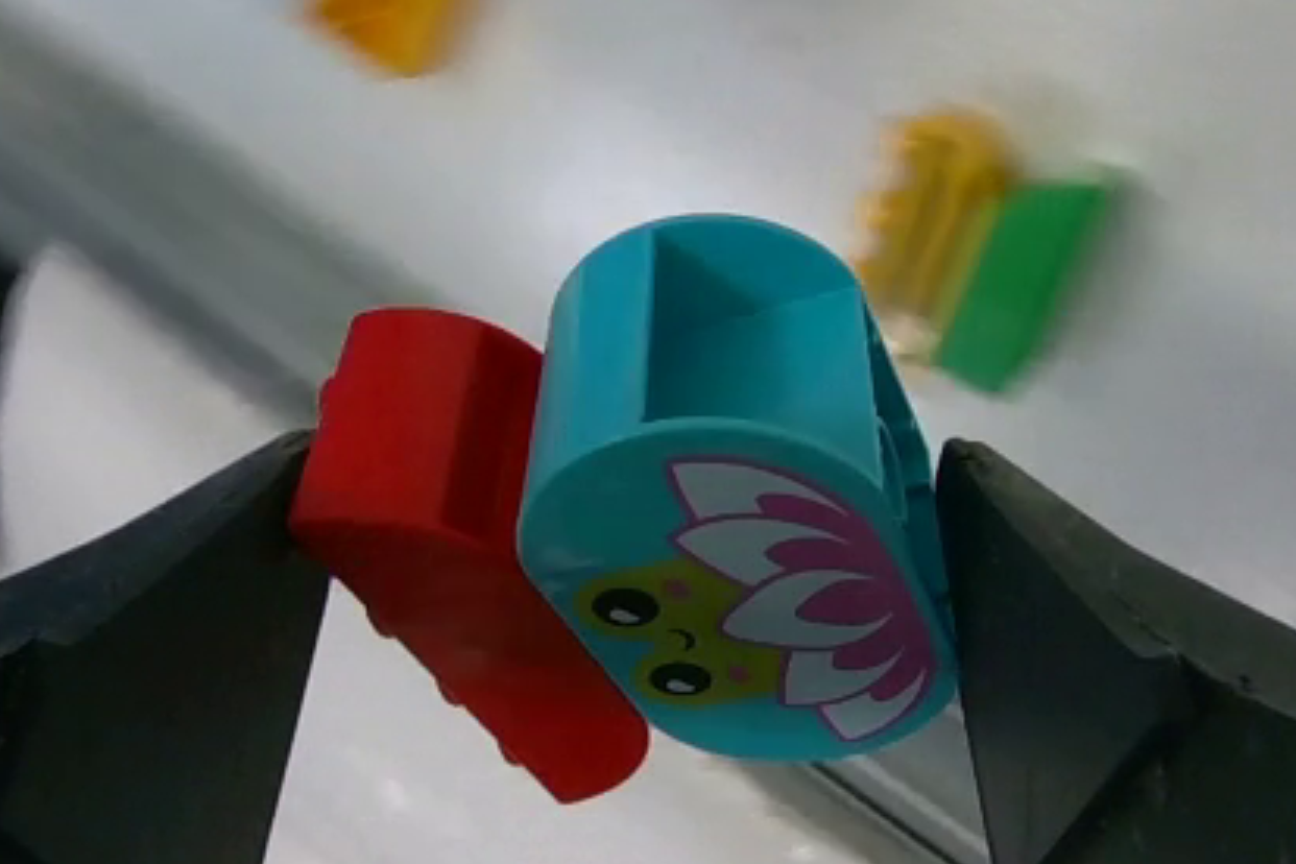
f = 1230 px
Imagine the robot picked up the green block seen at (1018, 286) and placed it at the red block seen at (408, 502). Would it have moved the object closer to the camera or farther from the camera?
closer
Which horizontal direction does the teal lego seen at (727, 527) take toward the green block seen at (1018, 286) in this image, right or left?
right
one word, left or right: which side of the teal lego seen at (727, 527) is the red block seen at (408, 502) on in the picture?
left
